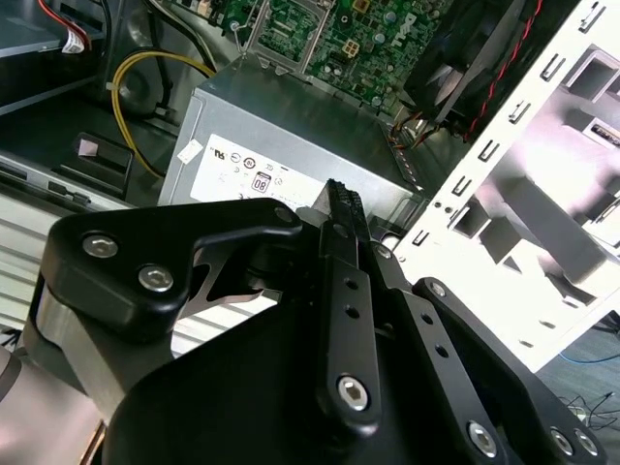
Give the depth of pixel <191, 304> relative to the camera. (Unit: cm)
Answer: 9.6
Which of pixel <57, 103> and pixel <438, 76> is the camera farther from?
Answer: pixel <57, 103>
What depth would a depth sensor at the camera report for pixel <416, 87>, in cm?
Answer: 25.9
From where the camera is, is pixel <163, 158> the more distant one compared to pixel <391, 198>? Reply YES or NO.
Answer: YES
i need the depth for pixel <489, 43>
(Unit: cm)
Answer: 17.9
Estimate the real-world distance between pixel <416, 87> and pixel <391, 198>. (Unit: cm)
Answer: 8.9
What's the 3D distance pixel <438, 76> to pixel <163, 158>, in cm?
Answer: 22.1
